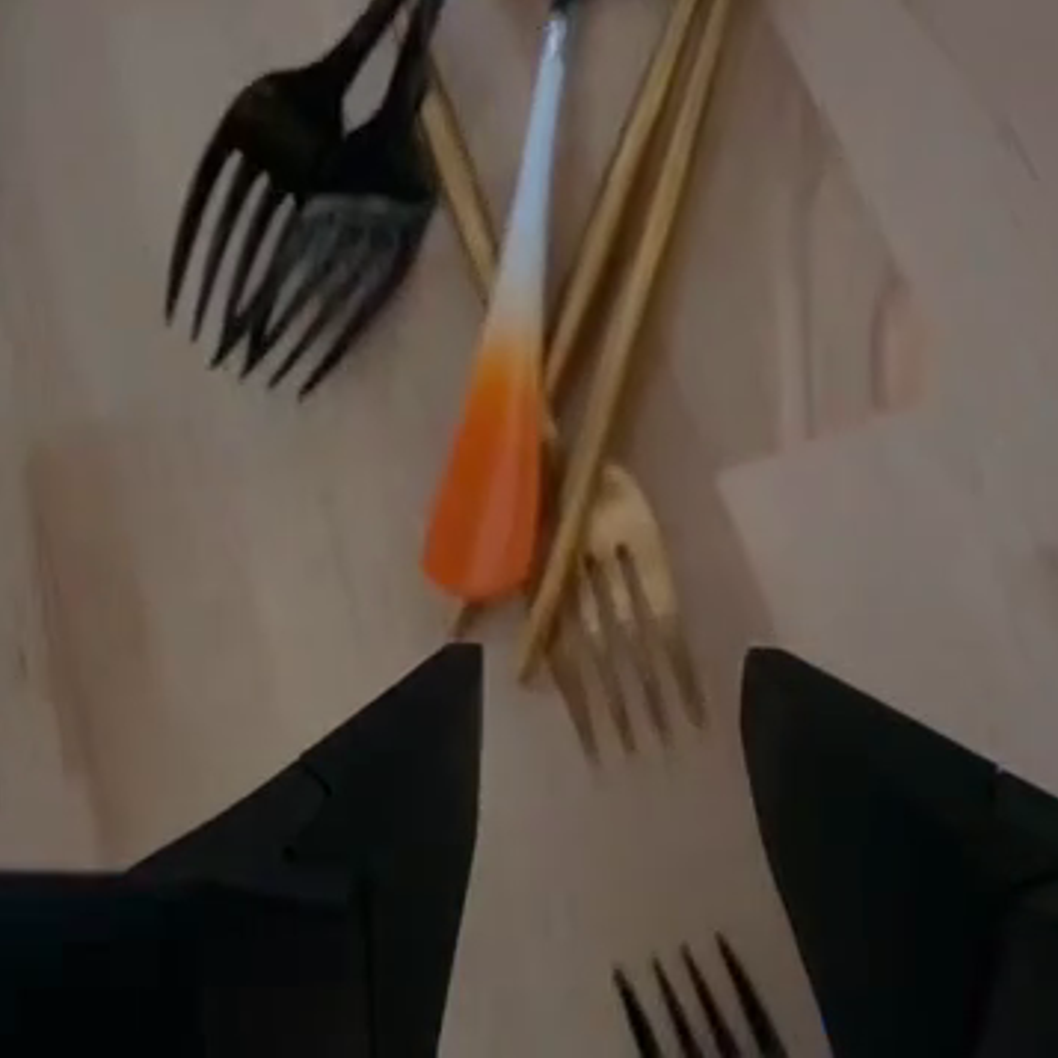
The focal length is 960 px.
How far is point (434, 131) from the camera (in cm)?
20.5
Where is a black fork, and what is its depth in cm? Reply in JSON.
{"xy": [283, 125], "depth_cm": 20.0}
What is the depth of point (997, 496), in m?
0.169
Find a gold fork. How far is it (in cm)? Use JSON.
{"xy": [638, 632], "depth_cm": 17.6}
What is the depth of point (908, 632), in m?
0.167
